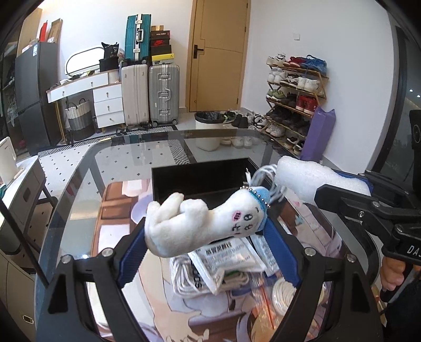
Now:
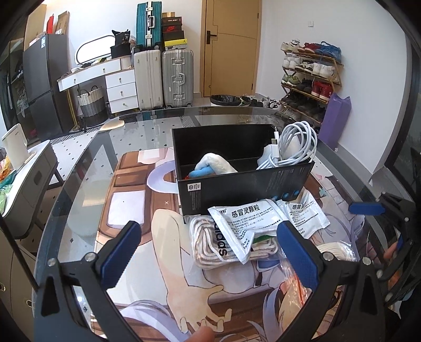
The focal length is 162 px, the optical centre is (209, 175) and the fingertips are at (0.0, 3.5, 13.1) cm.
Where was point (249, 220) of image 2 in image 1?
[222, 257]
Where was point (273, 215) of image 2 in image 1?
[244, 251]
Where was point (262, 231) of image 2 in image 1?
[231, 268]
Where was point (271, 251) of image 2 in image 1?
[242, 281]
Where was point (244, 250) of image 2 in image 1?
[216, 284]
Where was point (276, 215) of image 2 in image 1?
[247, 251]
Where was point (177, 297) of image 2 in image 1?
[162, 320]
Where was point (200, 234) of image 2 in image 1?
[178, 270]
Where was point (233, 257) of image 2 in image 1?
[207, 289]
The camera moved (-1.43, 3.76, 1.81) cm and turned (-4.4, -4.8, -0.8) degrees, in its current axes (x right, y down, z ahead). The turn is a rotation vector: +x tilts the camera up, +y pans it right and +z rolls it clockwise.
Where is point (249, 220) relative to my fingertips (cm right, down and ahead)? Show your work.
Match in image 1: (222, 257)
Lens distortion: too large to triangulate
Depth by eye ~ 16.8 cm
Right of the camera ~ 4.4 cm
Down from the camera ~ 5.0 cm
Offset = (right, down, depth) - fingertips = (4.4, 5.0, 16.8) - (0.0, 3.5, 13.1) = (4.4, 1.5, 3.7) cm
Between the fingers? no
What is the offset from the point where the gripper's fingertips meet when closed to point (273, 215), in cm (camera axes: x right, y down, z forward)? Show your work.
Match in image 1: (244, 251)
Lens distortion: too large to triangulate
Depth by eye ~ 16.8 cm
Right of the camera ~ 7.1 cm
Down from the camera ~ 4.5 cm
Offset = (right, down, depth) - fingertips = (7.1, 4.5, 16.8) - (0.0, 3.5, 13.1) = (7.1, 1.0, 3.7) cm
Between the fingers? no
